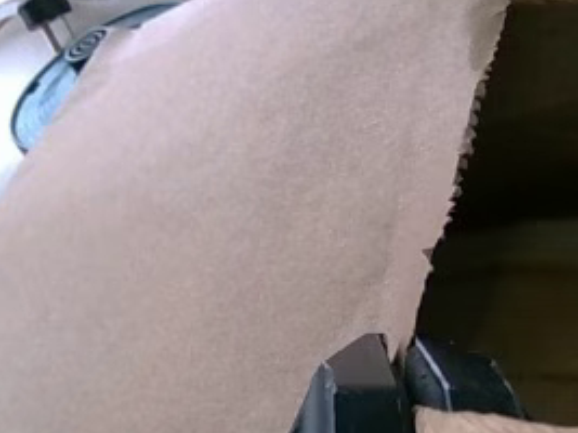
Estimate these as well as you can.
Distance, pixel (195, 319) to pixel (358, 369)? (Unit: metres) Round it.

0.06 m

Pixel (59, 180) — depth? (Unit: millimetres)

220 mm

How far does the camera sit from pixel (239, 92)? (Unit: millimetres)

180 mm

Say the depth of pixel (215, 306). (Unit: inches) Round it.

5 in

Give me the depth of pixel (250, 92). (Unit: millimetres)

176 mm

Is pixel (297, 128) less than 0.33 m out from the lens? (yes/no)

yes

